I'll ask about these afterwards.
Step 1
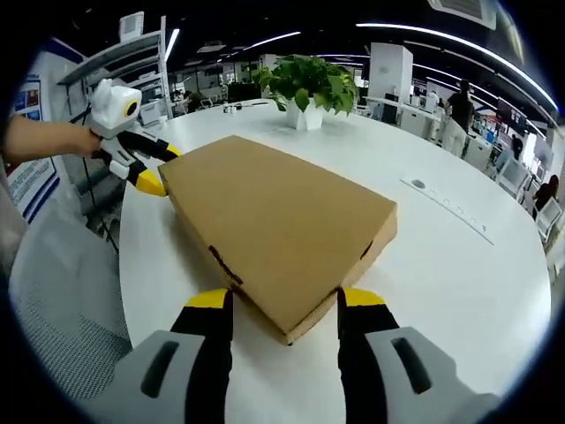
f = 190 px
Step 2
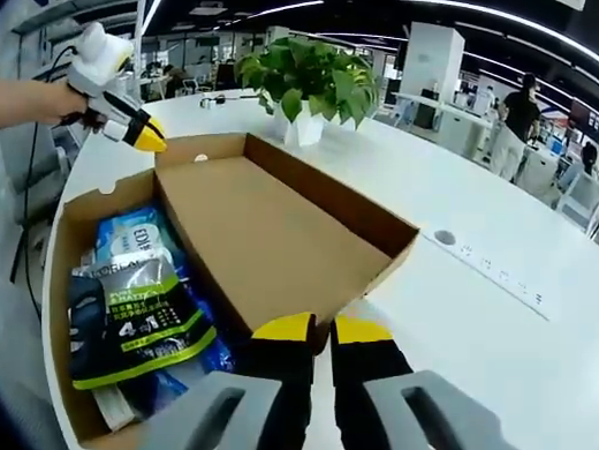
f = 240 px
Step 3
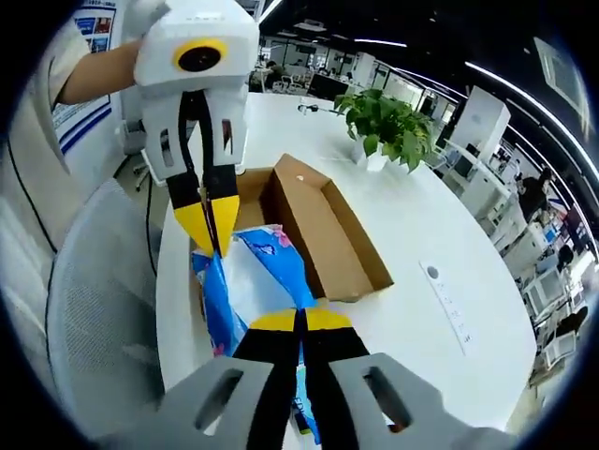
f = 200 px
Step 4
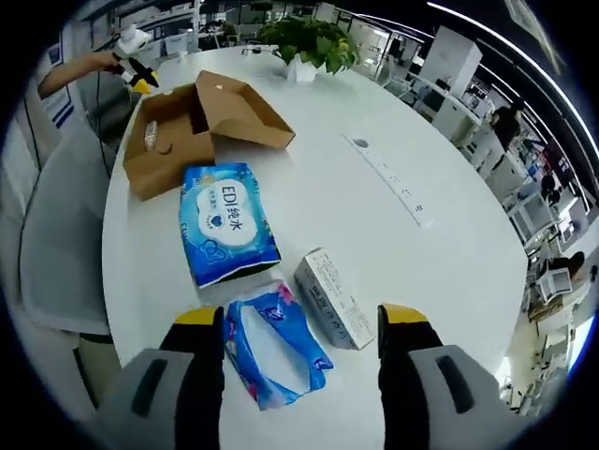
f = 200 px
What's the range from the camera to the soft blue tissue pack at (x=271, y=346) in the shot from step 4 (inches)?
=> roughly 6.0 inches
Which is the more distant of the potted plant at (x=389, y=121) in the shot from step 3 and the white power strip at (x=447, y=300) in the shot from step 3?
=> the potted plant
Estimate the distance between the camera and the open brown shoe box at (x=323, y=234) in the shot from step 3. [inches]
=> roughly 13.6 inches
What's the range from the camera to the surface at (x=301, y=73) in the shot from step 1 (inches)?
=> roughly 18.3 inches
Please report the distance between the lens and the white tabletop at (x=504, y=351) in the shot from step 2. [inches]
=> roughly 7.3 inches
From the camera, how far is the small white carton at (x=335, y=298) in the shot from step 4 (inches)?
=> roughly 7.3 inches
